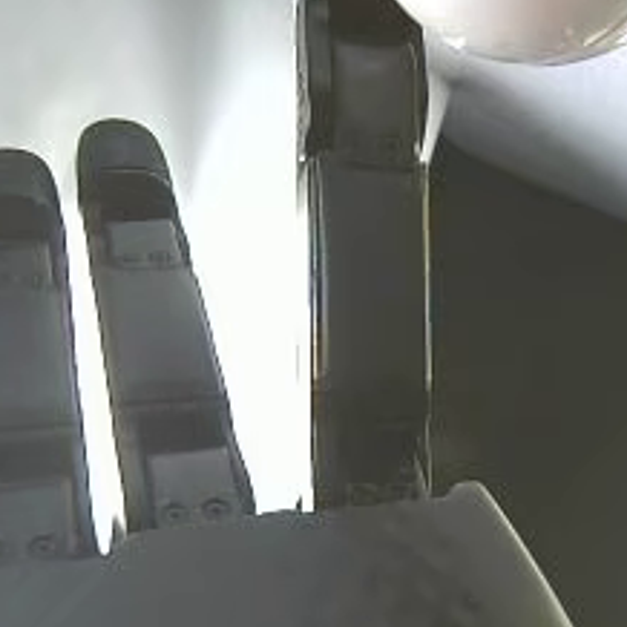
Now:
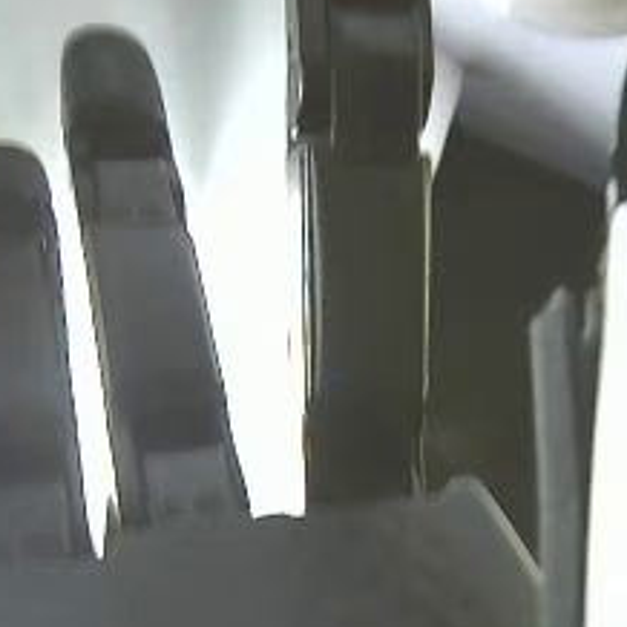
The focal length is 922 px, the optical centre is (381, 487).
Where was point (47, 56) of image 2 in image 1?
[34, 69]
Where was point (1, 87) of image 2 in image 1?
out of view
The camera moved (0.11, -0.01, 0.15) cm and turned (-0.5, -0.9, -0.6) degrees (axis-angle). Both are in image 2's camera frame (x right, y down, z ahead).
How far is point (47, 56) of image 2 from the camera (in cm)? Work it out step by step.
Match in image 1: (34, 69)
Lens distortion: too large to triangulate
Depth: about 29.7 cm
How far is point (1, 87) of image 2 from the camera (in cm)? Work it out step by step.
Match in image 1: out of view, so can't triangulate
Depth: about 28.8 cm
